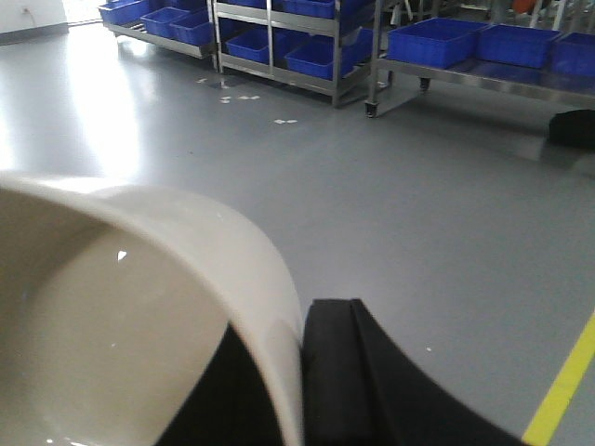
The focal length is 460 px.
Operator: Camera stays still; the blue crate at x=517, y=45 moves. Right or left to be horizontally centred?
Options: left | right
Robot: left
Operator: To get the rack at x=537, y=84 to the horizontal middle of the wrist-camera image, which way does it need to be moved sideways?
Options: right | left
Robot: left
